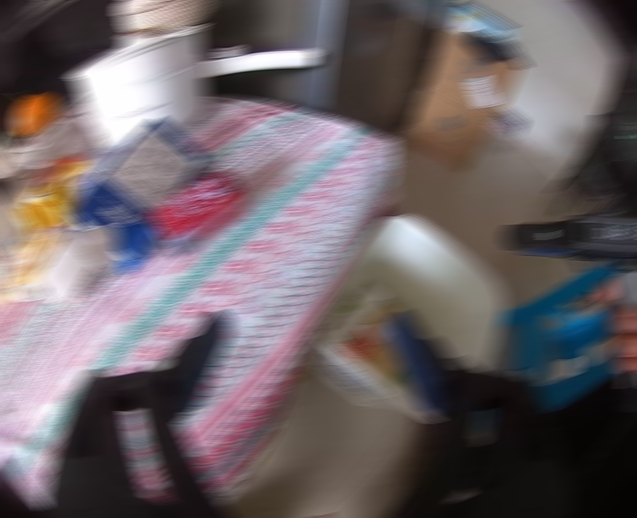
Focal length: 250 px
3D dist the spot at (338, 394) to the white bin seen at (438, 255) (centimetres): 31.7
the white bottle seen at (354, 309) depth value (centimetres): 43.8
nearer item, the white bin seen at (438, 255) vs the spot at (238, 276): spot at (238, 276)
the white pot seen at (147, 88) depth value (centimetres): 22.6
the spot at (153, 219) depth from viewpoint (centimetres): 17.5
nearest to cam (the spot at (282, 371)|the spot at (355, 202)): spot at (282, 371)
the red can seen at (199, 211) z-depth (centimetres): 19.1
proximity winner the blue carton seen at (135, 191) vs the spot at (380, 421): blue carton seen at (135, 191)
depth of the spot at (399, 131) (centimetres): 100.4
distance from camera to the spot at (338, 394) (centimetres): 41.6
